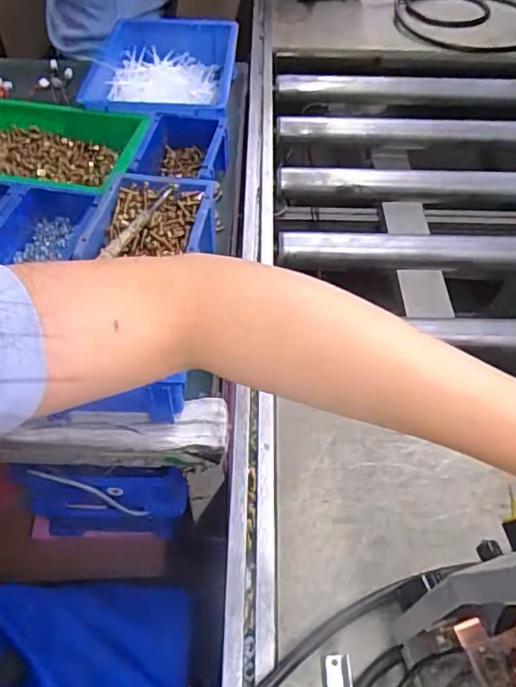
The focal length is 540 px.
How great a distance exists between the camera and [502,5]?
3.935ft

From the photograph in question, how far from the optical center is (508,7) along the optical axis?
1.195m

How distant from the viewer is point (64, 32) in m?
1.183

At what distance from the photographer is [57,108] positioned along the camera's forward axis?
2.429 feet

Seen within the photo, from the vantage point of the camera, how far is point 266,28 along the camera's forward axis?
108.7 centimetres

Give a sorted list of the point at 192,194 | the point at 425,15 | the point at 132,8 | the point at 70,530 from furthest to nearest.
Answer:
the point at 425,15, the point at 132,8, the point at 70,530, the point at 192,194

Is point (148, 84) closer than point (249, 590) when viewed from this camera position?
No

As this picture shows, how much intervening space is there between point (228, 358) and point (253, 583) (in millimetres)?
269

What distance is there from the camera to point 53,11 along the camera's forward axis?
1227 mm

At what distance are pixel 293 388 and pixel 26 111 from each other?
2.259 ft

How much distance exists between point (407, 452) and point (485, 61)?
914 mm

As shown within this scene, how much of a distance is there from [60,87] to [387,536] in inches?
34.57

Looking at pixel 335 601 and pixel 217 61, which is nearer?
pixel 335 601

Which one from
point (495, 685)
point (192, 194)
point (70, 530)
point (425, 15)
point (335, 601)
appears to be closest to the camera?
point (495, 685)

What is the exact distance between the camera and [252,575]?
46.8 centimetres

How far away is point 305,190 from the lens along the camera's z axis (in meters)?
0.836

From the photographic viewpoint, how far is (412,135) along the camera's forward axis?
0.921 meters

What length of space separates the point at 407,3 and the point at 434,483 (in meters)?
1.136

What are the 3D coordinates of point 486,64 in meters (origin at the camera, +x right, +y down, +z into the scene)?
(0.459, -0.562, 1.065)

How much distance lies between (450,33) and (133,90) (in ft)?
2.416

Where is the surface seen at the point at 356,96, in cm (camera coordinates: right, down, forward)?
(19.2, -48.3, 103.7)

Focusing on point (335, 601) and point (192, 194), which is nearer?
point (335, 601)

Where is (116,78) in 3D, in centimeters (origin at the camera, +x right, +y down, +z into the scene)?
(-22.3, -41.9, 83.4)
